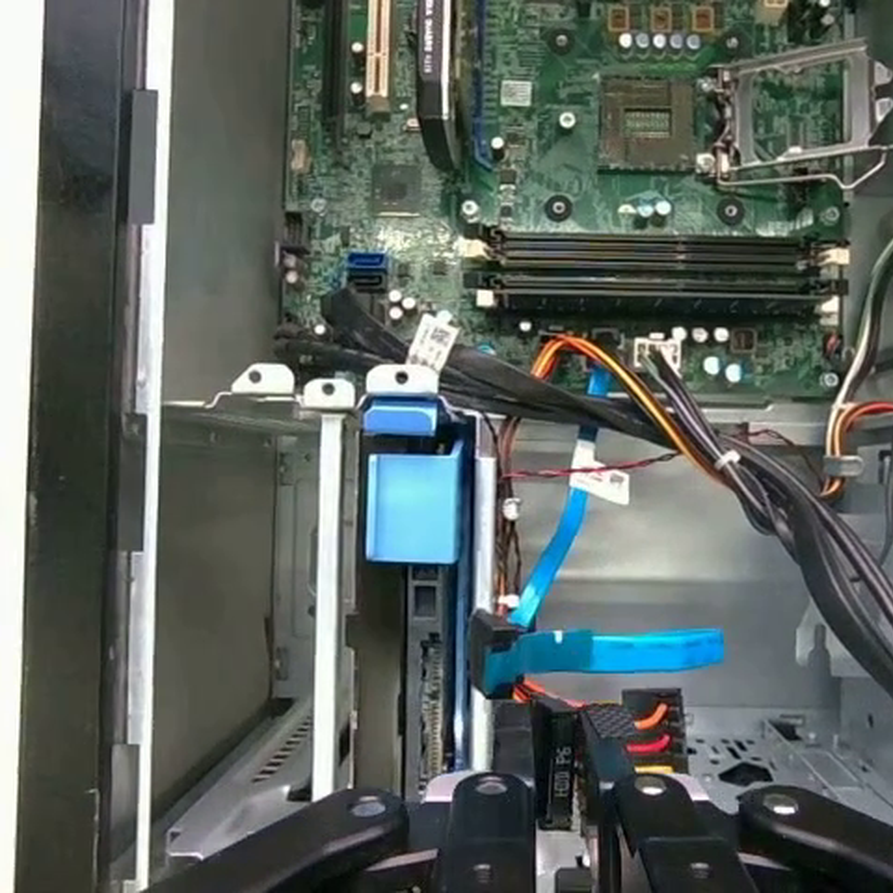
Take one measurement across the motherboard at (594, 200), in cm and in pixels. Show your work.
Physical span ≈ 24.5 cm
Edges: (287, 200), (843, 200)
Span in the image = 843 − 287 = 556 px
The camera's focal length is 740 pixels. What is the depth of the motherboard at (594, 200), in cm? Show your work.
Depth = focal length × physical span / span in the image = 740 × 24.5 / 556 = 32.6 cm
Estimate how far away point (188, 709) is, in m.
0.235
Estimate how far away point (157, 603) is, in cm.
22.2
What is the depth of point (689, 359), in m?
0.320
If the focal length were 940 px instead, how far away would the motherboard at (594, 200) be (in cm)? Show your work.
Depth = focal length × physical span / span in the image = 940 × 24.5 / 556 = 41.4 cm
